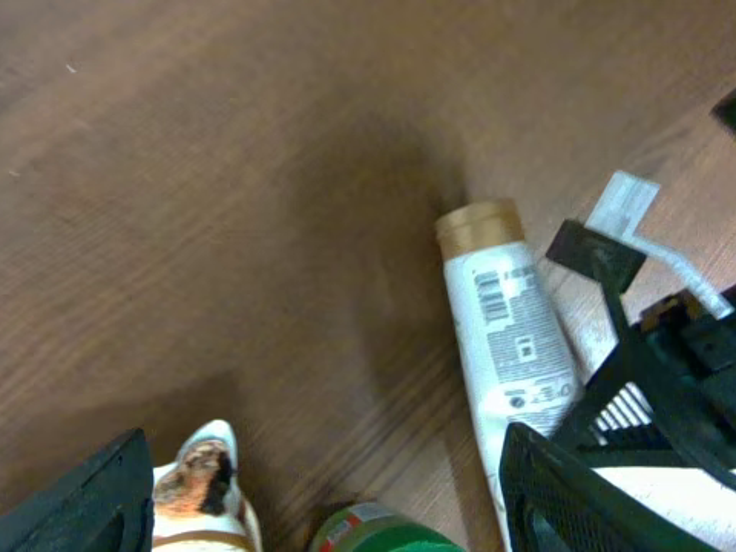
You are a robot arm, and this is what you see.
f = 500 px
Estimate the left/right move needed to align the gripper with the white barcode label at pixel [492, 304]. (Unit: cm) Digits only. Count right as positive.
Answer:
+8.6
Teleop check — nudging the hand 8 cm forward, would it still be short of the white barcode label at pixel [492, 304]? Answer yes or no.
Answer:
Yes.
